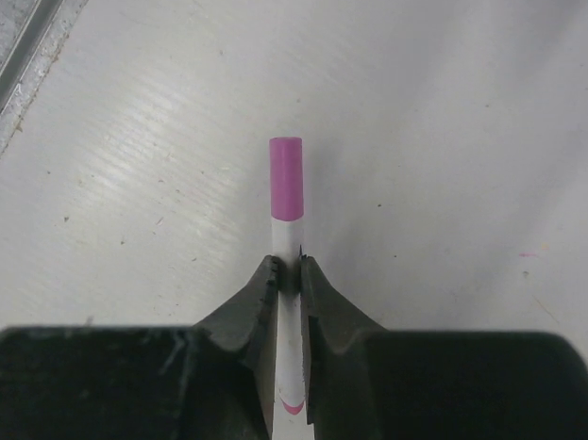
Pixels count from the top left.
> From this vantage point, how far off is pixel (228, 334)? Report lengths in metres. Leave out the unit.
0.073
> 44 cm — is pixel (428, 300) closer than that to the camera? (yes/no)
Yes
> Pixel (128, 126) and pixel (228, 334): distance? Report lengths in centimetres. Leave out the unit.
13.8
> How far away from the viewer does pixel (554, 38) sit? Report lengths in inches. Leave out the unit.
6.9
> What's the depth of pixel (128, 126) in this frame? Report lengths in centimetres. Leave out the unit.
17.4
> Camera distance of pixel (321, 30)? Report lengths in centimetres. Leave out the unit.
17.1
